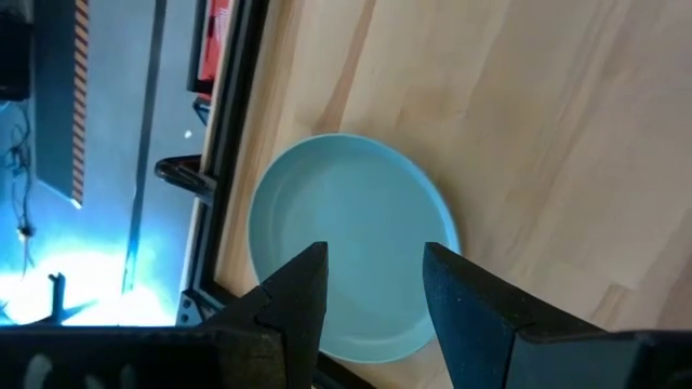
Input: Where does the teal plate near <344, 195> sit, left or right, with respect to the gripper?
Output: left
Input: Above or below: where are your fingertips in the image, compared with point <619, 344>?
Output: Above
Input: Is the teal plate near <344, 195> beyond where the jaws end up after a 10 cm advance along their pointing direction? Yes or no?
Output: Yes
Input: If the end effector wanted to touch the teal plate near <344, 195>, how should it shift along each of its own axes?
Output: 1.4 cm to the left, 4.1 cm down, 17.5 cm forward
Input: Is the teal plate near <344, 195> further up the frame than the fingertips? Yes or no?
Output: Yes
